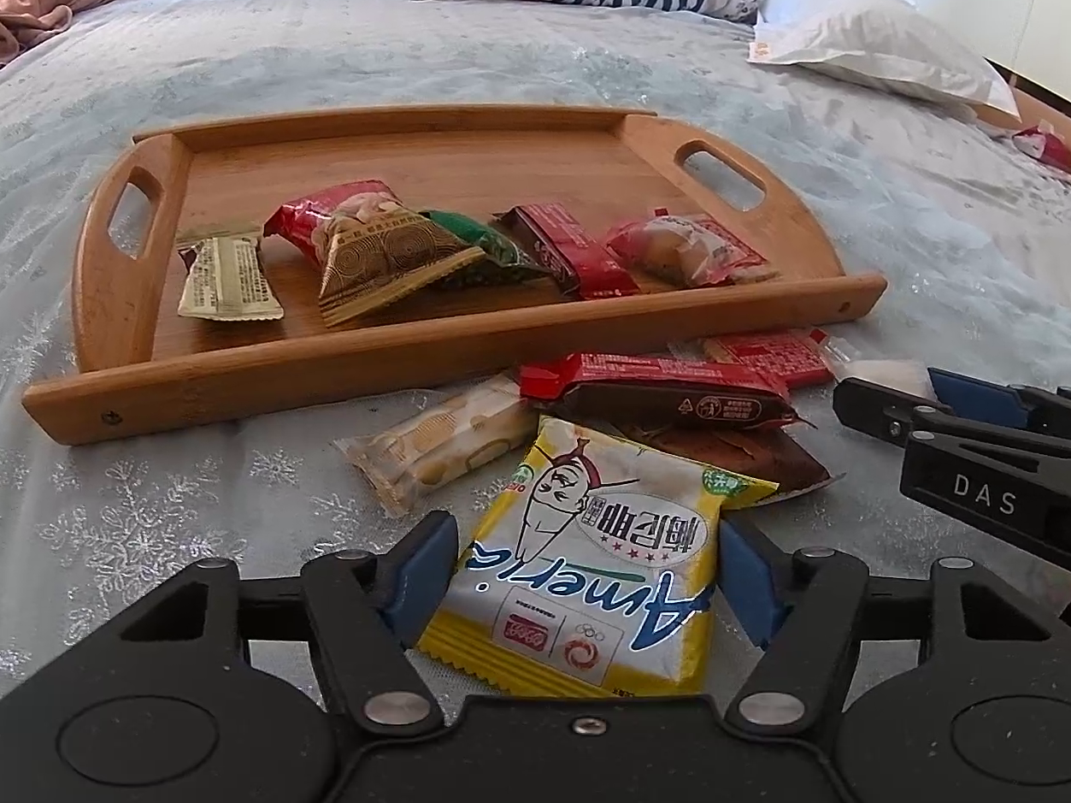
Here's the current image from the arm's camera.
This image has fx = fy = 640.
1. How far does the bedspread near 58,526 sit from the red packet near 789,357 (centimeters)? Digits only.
28.3
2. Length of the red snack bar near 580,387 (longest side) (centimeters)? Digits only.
9.1
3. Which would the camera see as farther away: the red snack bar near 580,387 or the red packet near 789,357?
red packet
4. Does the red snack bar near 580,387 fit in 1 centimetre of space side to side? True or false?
False.
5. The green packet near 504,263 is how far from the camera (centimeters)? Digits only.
25.4
